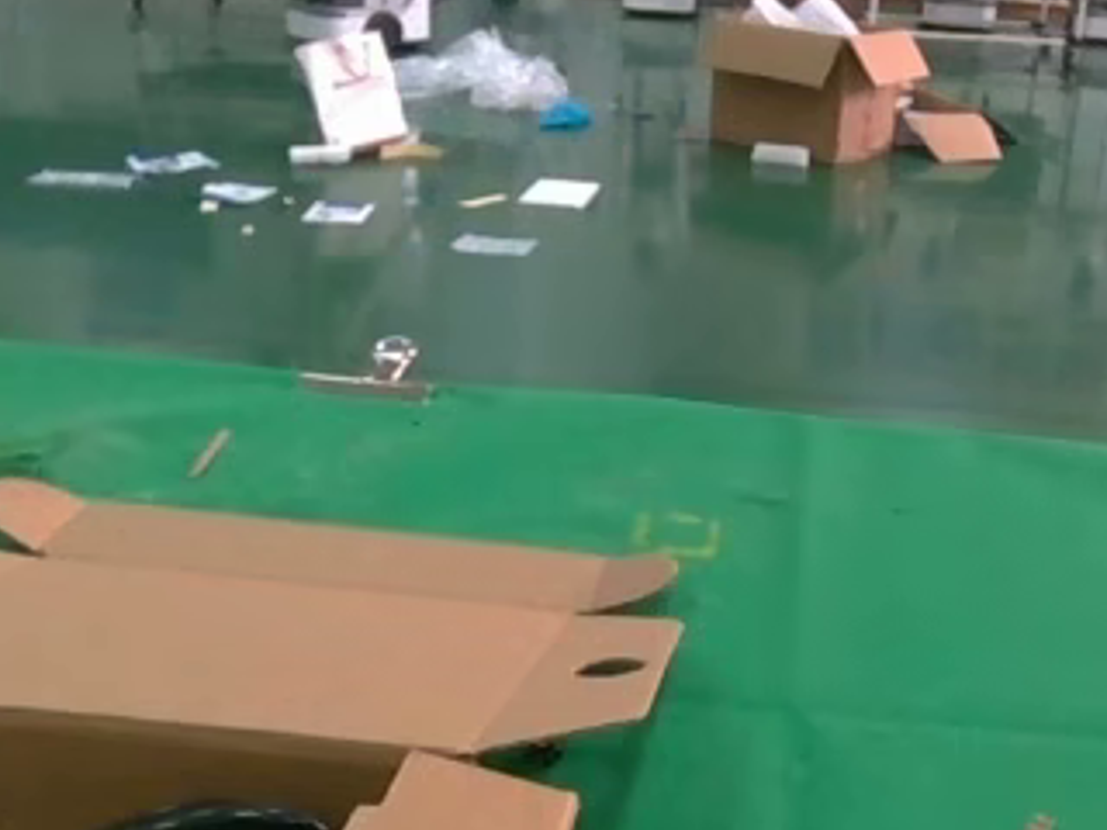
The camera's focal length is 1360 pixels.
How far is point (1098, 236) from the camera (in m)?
3.626
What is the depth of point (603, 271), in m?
3.214
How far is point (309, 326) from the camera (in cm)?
283.1
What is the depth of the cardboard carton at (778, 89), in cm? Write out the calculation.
Actual size ≈ 56.1 cm
Endpoints: (714, 84), (897, 100)
Apparent size = sqrt((897 - 714)^2 + (100 - 84)^2) = 184 px
Depth = focal length * actual size / apparent size = 1360 * 56.1 / 184 = 414.7 cm
